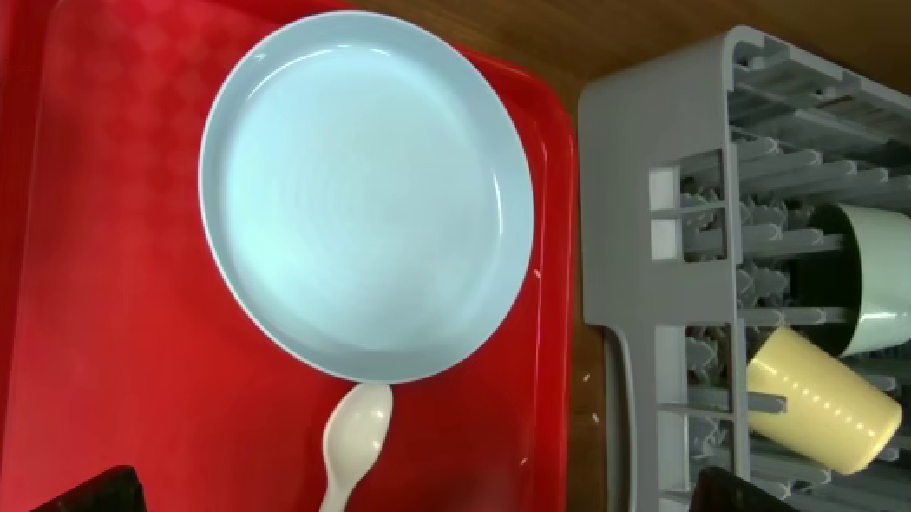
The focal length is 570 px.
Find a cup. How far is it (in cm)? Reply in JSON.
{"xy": [870, 278], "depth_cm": 36.7}
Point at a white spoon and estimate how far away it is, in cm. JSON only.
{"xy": [358, 424], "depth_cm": 27.9}
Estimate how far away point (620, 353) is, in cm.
37.8
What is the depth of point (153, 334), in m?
0.243
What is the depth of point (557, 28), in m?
0.377
